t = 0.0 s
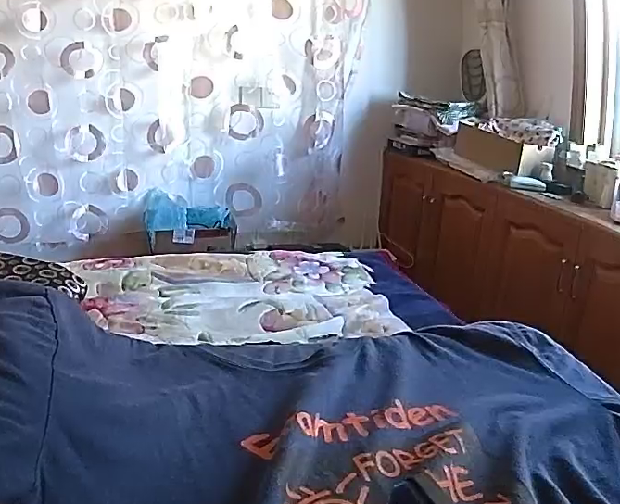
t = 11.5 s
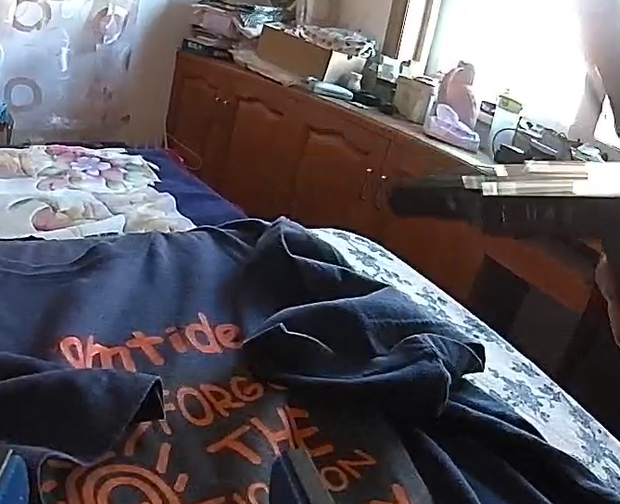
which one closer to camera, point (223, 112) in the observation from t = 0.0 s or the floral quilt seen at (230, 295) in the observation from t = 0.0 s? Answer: The floral quilt seen at (230, 295) in the observation from t = 0.0 s.
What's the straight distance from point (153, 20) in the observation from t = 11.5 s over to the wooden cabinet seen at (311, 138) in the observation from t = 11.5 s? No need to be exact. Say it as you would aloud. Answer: Eighty-eight centimetres.
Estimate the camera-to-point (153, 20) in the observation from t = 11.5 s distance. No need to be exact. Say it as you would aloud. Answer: Two hundred eight centimetres.
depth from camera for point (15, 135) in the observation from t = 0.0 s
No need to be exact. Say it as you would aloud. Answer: One hundred eighty-five centimetres.
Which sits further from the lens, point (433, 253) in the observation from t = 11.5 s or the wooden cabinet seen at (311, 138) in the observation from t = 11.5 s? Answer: The wooden cabinet seen at (311, 138) in the observation from t = 11.5 s.
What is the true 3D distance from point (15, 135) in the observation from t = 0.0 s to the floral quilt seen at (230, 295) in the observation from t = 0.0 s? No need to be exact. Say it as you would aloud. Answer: One hundred fourteen centimetres.
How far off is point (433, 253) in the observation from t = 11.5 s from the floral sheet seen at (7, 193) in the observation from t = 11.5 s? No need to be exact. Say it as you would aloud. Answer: One hundred five centimetres.
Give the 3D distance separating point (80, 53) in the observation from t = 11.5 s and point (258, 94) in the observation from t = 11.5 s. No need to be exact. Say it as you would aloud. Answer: Sixty-nine centimetres.
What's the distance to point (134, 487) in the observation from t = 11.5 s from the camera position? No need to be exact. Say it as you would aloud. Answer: Twenty-one centimetres.
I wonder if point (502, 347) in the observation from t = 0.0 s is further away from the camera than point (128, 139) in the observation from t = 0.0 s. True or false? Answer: False.
